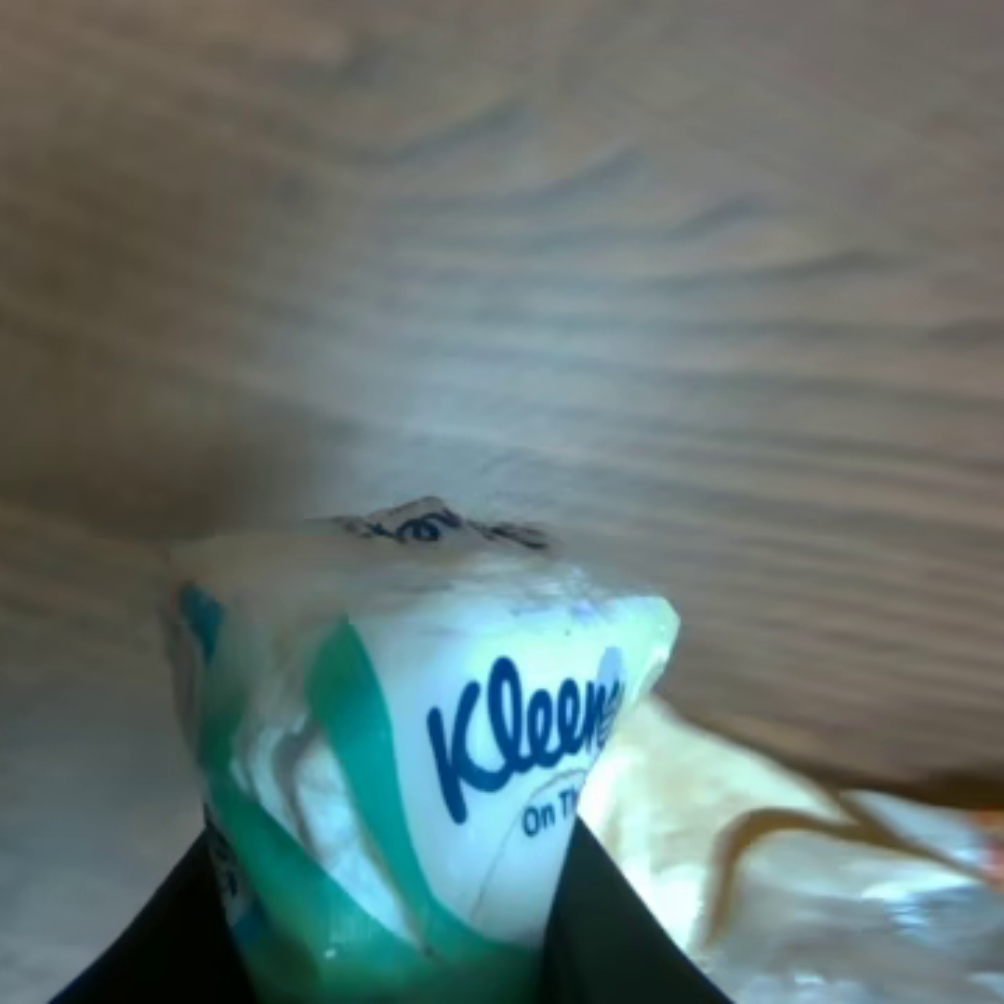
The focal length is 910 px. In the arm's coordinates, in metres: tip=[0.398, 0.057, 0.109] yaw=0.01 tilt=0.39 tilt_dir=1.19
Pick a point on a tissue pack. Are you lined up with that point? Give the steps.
Tissue pack: at (425, 740)
Spot straight below the gripper: (386, 824)
Offset right in the image: about -0.003 m
Offset up in the image: about 0.020 m
Image right, in the arm's axes = (cos(yaw), sin(yaw)) = (cos(0.01), sin(0.01)) = (1.000, 0.010)
Image up, in the arm's axes = (-sin(yaw), cos(yaw)) = (-0.010, 1.000)
Move = offset right * image right + offset up * image up = -0.003 * (1.000, 0.010) + 0.020 * (-0.010, 1.000) = (-0.003, 0.020) m
Target = tip + move = (0.398, 0.057) + (-0.003, 0.020) = (0.395, 0.077) m
Length of the move = sqrt((-0.003)^2 + 0.020^2) = 0.02022 m
Lined up (within 0.02 m)? 0.02022 >= 0.02, so no
